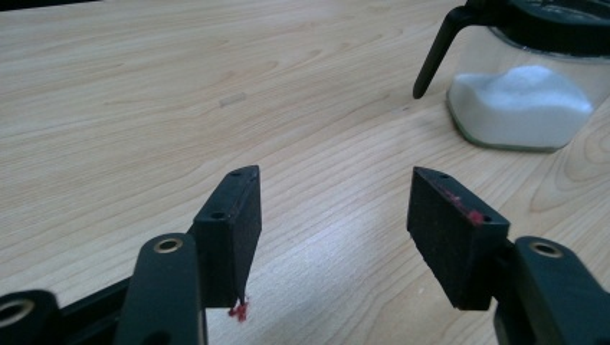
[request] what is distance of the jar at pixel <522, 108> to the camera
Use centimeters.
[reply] 18.6 cm
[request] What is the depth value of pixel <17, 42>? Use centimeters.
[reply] 28.0 cm
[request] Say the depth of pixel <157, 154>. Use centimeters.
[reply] 18.8 cm
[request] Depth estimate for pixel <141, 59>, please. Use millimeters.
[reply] 271 mm
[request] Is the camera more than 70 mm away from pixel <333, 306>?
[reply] Yes
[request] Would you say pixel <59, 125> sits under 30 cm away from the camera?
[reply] Yes
